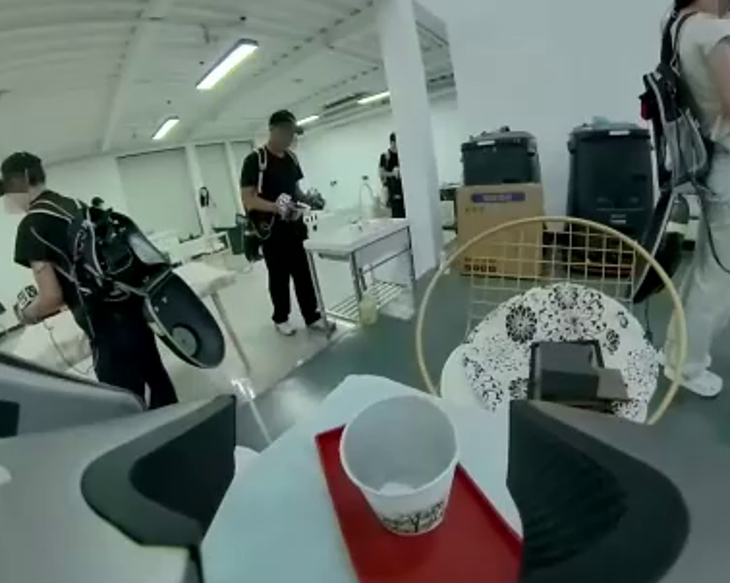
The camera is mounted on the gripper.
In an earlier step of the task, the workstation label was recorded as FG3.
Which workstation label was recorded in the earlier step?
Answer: The recorded workstation label was FG3.
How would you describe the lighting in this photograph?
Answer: The room is lit by overhead tube lights, and the image has a slightly greenish tint.
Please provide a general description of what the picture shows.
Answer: A gripper is positioned around a paper cup on a red tray, while several people wearing backpacks stand in a white-walled room with tables, a patterned chair and dark containers.
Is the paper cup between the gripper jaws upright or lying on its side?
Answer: It is upright.
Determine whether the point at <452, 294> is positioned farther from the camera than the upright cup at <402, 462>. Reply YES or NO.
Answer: YES
